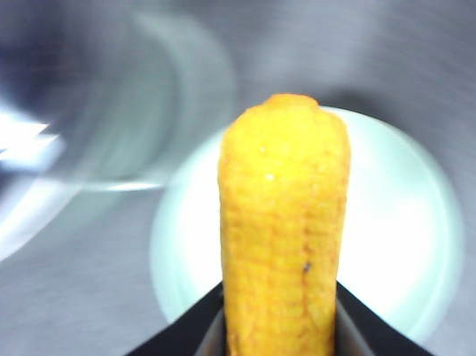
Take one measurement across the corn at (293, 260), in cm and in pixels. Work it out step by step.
Physical span: about 2.9 cm
Edges: (222, 257), (337, 262)
Span in the image = sqrt((337 - 222)^2 + (262 - 257)^2) = 115 px
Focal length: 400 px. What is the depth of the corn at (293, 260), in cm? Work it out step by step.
Distance from the camera = focal length * physical span / span in the image = 400 * 2.9 / 115 = 10.1 cm
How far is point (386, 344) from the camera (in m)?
0.089
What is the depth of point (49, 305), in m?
0.295
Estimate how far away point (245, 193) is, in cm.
9.4
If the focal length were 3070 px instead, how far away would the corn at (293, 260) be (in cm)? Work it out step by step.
Distance from the camera = focal length * physical span / span in the image = 3070 * 2.9 / 115 = 77.4 cm
